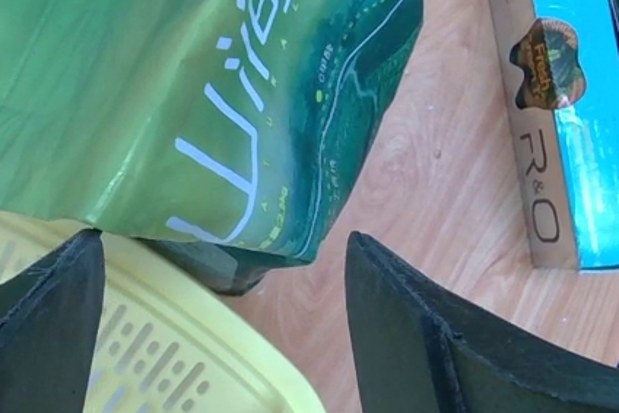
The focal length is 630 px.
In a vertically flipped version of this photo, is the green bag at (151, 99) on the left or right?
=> left
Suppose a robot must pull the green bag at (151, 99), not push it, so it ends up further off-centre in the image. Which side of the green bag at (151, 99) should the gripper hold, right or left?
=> left
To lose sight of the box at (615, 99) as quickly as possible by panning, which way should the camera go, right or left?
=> left
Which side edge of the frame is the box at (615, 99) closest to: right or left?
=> right
